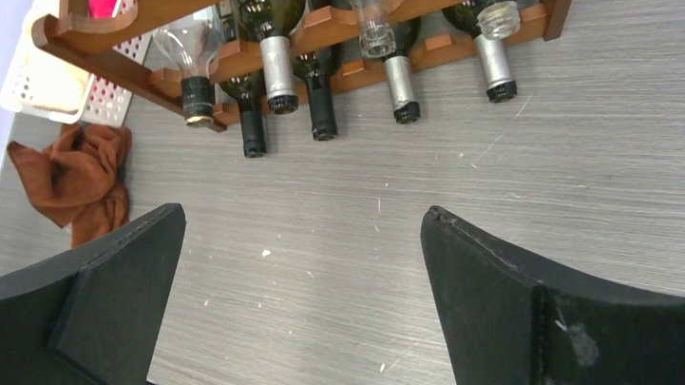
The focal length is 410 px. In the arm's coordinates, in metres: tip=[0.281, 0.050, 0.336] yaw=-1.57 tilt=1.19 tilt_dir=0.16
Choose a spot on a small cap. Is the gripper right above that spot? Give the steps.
Small cap: at (501, 92)
Going straight down, the gripper lands at: (420, 257)
Offset right in the image ≈ 0.097 m
Offset up in the image ≈ 0.153 m
Image right, in the arm's axes = (cos(yaw), sin(yaw)) = (cos(-1.57), sin(-1.57)) = (0.001, -1.000)
Image up, in the arm's axes = (-sin(yaw), cos(yaw)) = (1.000, 0.001)
Move = offset right × image right + offset up × image up = 0.097 × (0.001, -1.000) + 0.153 × (1.000, 0.001) = (0.153, -0.097) m
Goal = tip + move = (0.281, 0.050) + (0.153, -0.097) = (0.434, -0.047) m
Distance to move = √(0.153² + (-0.097)²) = 0.181 m
Lined up (within 0.02 m)? 0.181 ≥ 0.02, so no
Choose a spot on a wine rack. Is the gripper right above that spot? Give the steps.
Wine rack: at (79, 37)
Going straight down, the gripper lands at: (420, 257)
Offset right in the image ≈ -0.234 m
Offset up in the image ≈ 0.175 m
Image right, in the arm's axes = (cos(yaw), sin(yaw)) = (cos(-1.57), sin(-1.57)) = (0.001, -1.000)
Image up, in the arm's axes = (-sin(yaw), cos(yaw)) = (1.000, 0.001)
Move = offset right × image right + offset up × image up = -0.234 × (0.001, -1.000) + 0.175 × (1.000, 0.001) = (0.175, 0.234) m
Goal = tip + move = (0.281, 0.050) + (0.175, 0.234) = (0.456, 0.284) m
Distance to move = √(0.175² + 0.234²) = 0.292 m
Lined up (within 0.02 m)? 0.292 ≥ 0.02, so no
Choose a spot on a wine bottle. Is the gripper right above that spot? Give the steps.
Wine bottle: at (187, 38)
Going straight down, the gripper lands at: (420, 257)
Offset right in the image ≈ -0.187 m
Offset up in the image ≈ 0.209 m
Image right, in the arm's axes = (cos(yaw), sin(yaw)) = (cos(-1.57), sin(-1.57)) = (0.001, -1.000)
Image up, in the arm's axes = (-sin(yaw), cos(yaw)) = (1.000, 0.001)
Move = offset right × image right + offset up × image up = -0.187 × (0.001, -1.000) + 0.209 × (1.000, 0.001) = (0.209, 0.187) m
Goal = tip + move = (0.281, 0.050) + (0.209, 0.187) = (0.490, 0.237) m
Distance to move = √(0.209² + 0.187²) = 0.280 m
Lined up (within 0.02 m)? 0.280 ≥ 0.02, so no
